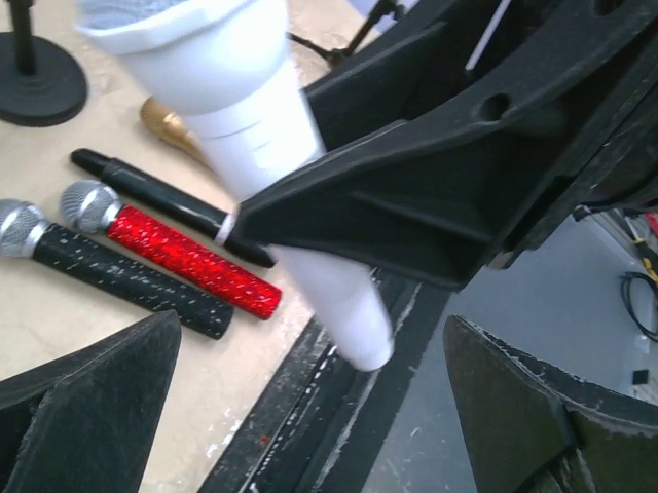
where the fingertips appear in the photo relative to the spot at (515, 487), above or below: above
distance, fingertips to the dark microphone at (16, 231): 34.5 centimetres
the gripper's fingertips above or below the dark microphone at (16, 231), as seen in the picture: below
